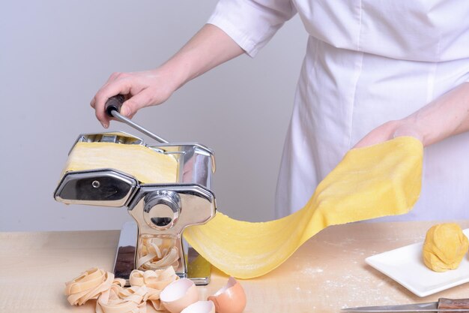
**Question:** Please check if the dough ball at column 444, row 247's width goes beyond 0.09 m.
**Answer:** No

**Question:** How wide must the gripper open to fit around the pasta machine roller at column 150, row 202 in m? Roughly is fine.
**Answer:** 0.2 m

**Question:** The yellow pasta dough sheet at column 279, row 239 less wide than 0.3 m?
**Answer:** Yes

